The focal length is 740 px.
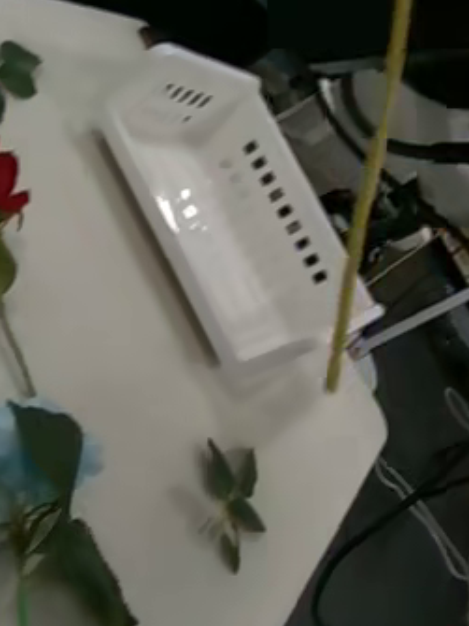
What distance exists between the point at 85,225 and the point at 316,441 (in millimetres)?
400

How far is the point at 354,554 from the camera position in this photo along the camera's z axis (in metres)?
2.463

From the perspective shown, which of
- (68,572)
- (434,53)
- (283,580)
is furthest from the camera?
(283,580)

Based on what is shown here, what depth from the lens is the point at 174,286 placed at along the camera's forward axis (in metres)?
0.812

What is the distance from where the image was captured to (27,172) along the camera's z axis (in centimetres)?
69.0

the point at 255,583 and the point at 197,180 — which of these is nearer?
the point at 255,583

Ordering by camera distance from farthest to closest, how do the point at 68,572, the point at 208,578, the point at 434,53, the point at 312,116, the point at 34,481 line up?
the point at 312,116 > the point at 208,578 > the point at 68,572 > the point at 34,481 > the point at 434,53

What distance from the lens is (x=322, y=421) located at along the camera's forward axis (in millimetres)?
956

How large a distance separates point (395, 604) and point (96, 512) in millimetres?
2234

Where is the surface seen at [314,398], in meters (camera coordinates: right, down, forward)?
(0.104, 0.114, 0.971)

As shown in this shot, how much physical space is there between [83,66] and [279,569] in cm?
62.0

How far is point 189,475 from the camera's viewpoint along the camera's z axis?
671 millimetres

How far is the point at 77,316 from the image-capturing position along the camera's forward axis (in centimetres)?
64.7

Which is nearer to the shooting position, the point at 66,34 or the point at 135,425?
the point at 135,425

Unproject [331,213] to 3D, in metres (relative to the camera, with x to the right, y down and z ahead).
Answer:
(0.179, -0.183, 1.398)

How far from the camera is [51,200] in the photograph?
2.296ft

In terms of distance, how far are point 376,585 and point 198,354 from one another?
198.0 centimetres

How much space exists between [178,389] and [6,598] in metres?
0.306

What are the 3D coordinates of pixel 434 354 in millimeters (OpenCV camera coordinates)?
(1142, 242, 4314)

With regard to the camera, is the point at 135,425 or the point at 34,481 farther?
the point at 135,425

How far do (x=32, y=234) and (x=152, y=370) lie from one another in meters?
0.170

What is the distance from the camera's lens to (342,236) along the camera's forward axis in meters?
1.254

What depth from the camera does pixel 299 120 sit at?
2.100m
